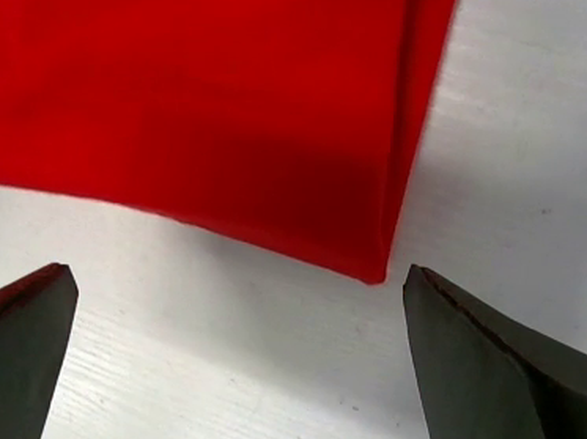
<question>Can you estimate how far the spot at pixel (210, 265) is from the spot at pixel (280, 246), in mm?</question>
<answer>That's roughly 31 mm.</answer>
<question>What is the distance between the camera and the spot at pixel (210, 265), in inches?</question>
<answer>Looks like 7.8 in.</answer>
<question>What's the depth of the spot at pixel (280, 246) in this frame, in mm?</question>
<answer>Depth: 180 mm.</answer>
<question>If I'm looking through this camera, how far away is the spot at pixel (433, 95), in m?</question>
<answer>It's 0.151 m away.</answer>
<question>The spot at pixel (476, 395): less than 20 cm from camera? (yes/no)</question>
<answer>yes</answer>
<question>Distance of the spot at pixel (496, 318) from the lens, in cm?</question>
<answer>Roughly 11.0 cm.</answer>
